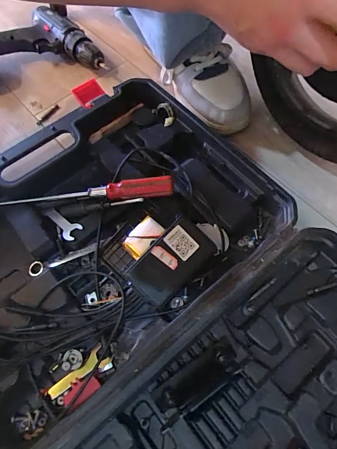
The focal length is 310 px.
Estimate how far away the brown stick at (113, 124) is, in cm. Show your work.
Edge pixels: (89, 141), (143, 105)
True size ≈ 10.2 cm
Size in pixels = sqrt((143 - 89)^2 + (141 - 105)^2) = 65 px
Depth = focal length * true size / size in pixels = 310 * 10.2 / 65 = 48.6 cm
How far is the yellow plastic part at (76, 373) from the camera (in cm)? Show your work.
Edge pixels: (46, 392), (100, 347)
True size ≈ 7.6 cm
Size in pixels = sqrt((100 - 46)^2 + (392 - 347)^2) = 70 px
Depth = focal length * true size / size in pixels = 310 * 7.6 / 70 = 33.7 cm
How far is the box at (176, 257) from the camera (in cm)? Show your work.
Edge pixels: (139, 293), (201, 231)
True size ≈ 10.1 cm
Size in pixels = sqrt((201 - 139)^2 + (293 - 231)^2) = 88 px
Depth = focal length * true size / size in pixels = 310 * 10.1 / 88 = 35.6 cm
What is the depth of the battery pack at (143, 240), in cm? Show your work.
Edge pixels: (156, 221), (128, 252)
True size ≈ 5.2 cm
Size in pixels = sqrt((156 - 128)^2 + (252 - 221)^2) = 42 px
Depth = focal length * true size / size in pixels = 310 * 5.2 / 42 = 38.4 cm
